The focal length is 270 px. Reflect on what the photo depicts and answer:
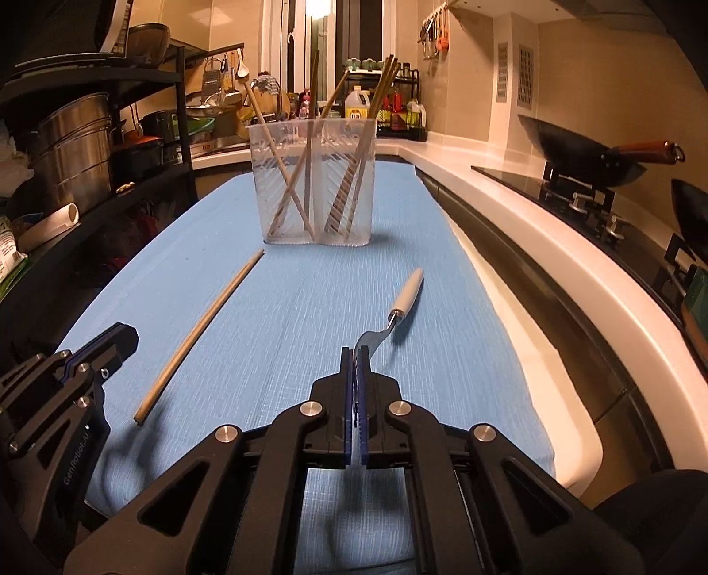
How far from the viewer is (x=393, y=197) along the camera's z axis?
0.488 m

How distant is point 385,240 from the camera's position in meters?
0.346

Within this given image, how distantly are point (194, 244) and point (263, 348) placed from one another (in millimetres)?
251

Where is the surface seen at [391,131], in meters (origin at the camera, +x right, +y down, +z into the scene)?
(0.193, -0.807, 1.206)

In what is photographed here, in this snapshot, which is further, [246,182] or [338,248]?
[246,182]

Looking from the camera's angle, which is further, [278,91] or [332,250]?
[278,91]

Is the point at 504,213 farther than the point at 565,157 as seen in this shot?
No

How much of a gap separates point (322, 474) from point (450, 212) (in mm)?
550

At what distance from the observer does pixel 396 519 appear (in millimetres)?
99

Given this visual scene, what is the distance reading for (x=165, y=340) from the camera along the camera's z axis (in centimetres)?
19.5

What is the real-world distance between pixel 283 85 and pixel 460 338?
1.688 meters

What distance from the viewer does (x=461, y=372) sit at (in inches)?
6.96

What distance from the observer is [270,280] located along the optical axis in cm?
27.1

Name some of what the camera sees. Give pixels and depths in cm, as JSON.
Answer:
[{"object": "holder", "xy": [314, 186], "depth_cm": 29.8}, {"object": "chopstick", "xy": [198, 330], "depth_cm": 20.7}]

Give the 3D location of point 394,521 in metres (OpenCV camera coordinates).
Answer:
(0.020, 0.117, 0.098)

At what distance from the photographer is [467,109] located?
892 mm

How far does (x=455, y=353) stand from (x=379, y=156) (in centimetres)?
91.8

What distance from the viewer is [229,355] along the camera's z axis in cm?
18.8
